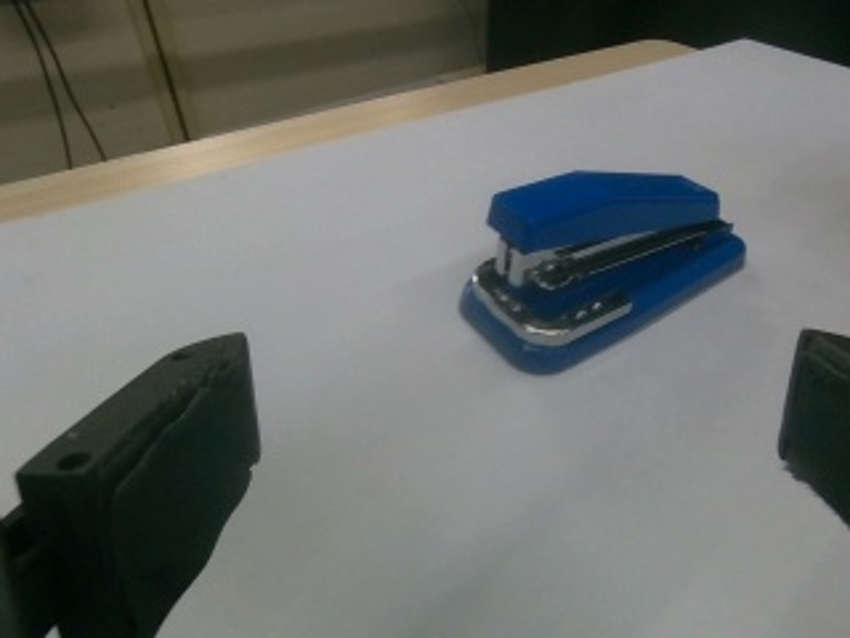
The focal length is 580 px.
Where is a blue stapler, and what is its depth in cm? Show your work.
Pixel: (617, 243)
Opposite edges: (466, 317), (703, 186)
Apparent size = √((703 − 466)² + (317 − 186)²) = 271 px
Physical size ≈ 11.8 cm
Depth = focal length × physical size ÷ apparent size = 580 × 11.8 ÷ 271 = 25.3 cm
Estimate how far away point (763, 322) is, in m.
0.241
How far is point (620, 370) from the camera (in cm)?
21.8
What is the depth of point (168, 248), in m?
0.274
